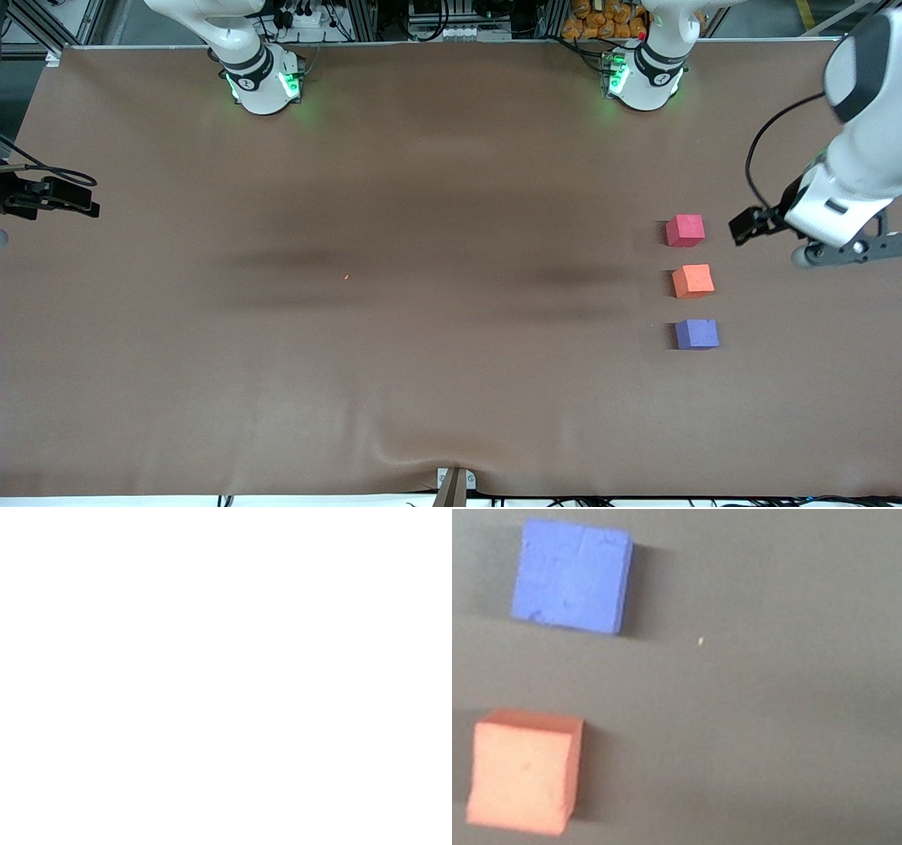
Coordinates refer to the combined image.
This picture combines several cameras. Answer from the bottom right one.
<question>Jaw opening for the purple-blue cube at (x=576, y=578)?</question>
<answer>6.4 cm</answer>
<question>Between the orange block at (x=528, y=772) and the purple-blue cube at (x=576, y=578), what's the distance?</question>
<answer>11.8 cm</answer>
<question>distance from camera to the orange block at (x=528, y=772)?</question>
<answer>44.1 cm</answer>
